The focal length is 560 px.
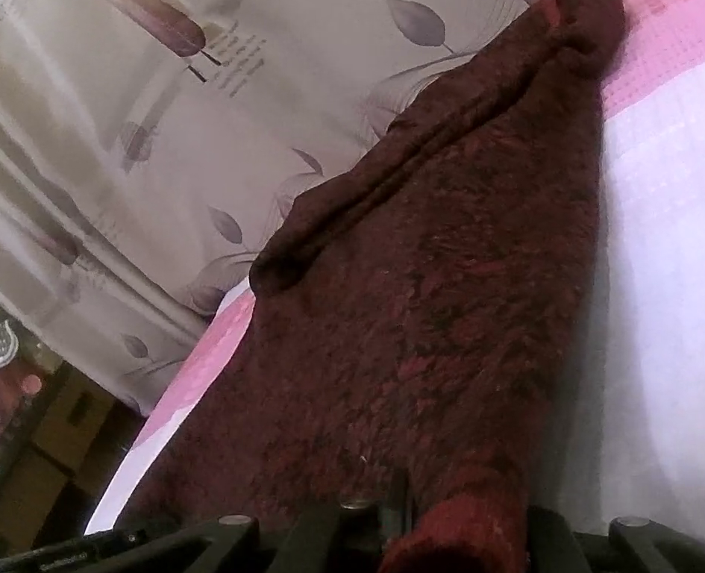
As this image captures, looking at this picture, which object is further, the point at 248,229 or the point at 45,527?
the point at 45,527

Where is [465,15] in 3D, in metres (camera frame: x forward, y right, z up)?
(0.605, 0.123, 0.331)

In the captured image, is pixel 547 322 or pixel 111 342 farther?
pixel 111 342

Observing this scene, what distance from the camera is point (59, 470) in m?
1.18

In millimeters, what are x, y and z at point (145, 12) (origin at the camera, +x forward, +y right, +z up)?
(661, -291, 379)

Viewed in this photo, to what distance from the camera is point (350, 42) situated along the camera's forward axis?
2.228 ft

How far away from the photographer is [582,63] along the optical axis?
30.5 centimetres

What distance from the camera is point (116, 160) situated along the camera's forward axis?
941 mm

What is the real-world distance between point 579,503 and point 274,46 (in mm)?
725

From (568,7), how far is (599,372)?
1.084ft

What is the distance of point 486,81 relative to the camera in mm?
377

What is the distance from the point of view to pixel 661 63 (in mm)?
264

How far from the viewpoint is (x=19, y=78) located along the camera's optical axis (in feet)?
2.80

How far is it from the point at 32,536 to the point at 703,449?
4.641 feet

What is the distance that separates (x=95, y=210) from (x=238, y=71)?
1.410 ft

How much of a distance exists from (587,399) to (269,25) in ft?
2.29

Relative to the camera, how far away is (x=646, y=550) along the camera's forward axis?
0.221 ft

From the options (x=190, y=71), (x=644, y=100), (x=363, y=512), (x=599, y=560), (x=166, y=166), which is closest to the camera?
(x=599, y=560)

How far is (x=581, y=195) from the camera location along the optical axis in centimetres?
20.4

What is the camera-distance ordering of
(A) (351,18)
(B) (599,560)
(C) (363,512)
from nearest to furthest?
(B) (599,560), (C) (363,512), (A) (351,18)

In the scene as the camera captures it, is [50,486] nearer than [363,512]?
No

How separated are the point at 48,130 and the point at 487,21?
30.51 inches

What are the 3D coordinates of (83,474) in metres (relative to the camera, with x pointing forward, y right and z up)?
(1.205, -0.679, -0.435)
